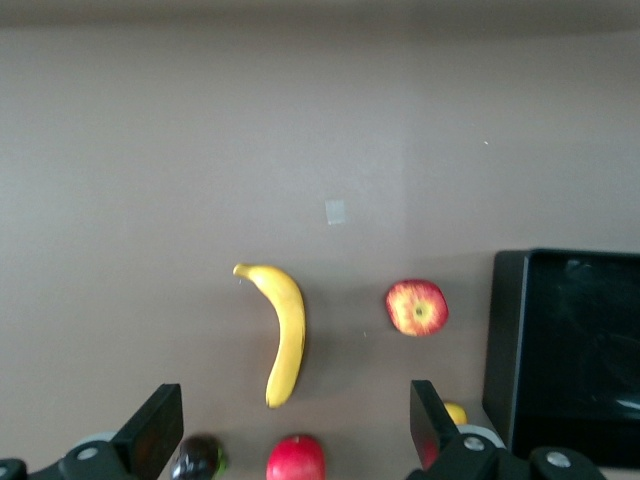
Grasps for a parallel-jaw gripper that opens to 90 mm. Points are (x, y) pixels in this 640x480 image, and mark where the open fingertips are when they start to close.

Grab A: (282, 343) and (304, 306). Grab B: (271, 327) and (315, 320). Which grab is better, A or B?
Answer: B

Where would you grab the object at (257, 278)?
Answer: [[272, 330], [314, 319]]

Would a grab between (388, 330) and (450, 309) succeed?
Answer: Yes

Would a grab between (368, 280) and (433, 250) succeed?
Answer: No

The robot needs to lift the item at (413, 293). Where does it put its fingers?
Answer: [[390, 330], [438, 278]]

